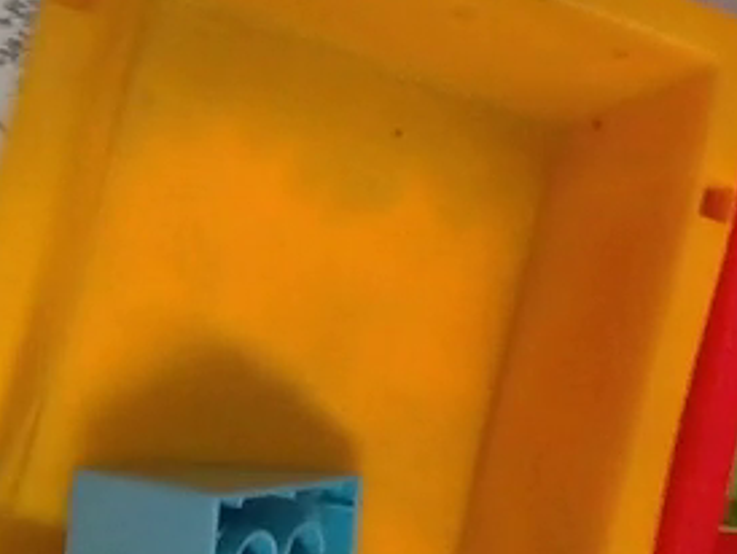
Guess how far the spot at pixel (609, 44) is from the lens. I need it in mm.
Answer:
Roughly 191mm.
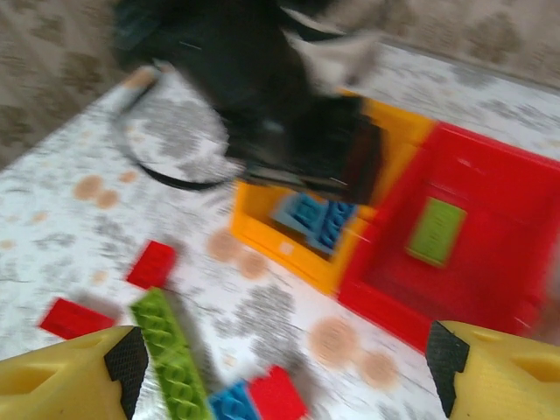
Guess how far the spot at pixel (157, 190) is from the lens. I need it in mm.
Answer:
Roughly 420mm.
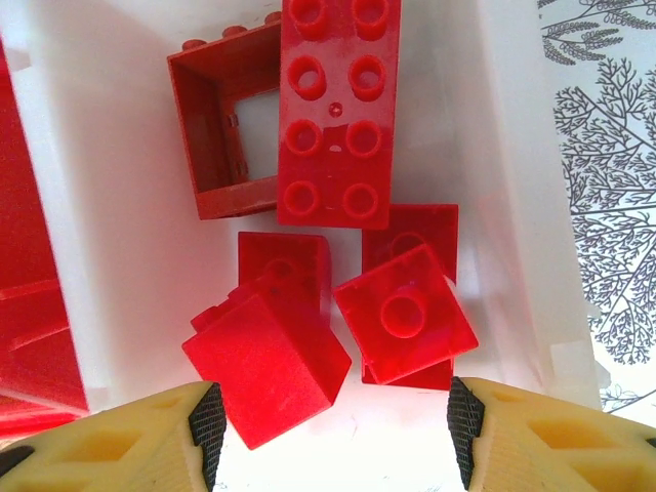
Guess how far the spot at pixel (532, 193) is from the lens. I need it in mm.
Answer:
Roughly 77mm.
